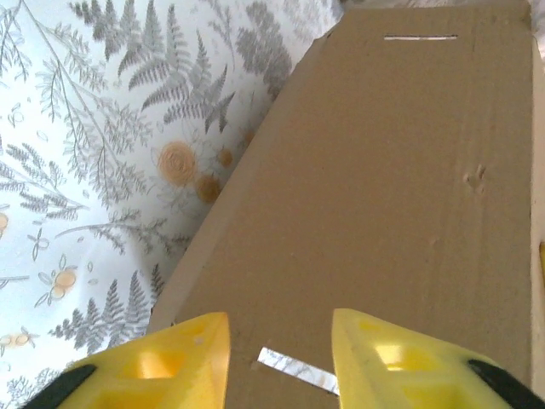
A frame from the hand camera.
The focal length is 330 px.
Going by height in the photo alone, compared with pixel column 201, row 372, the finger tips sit higher.
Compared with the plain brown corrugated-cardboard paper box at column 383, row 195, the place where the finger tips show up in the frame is lower.
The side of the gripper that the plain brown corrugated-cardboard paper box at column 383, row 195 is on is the right.
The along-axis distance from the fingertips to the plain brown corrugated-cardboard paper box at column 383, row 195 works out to 107 mm.
